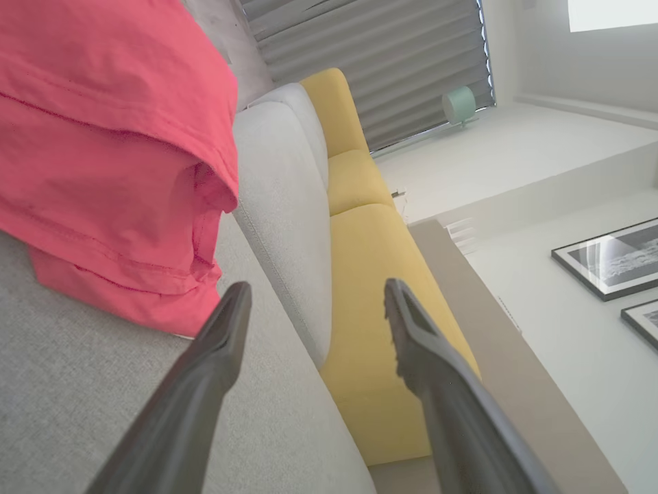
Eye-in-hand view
Give the pixel coordinates of the red garment.
column 55, row 145
Report the depth value at the spot at column 322, row 66. Answer in millimetres. A rough figure will do. Leave out the unit.
3437
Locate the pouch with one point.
Not visible.
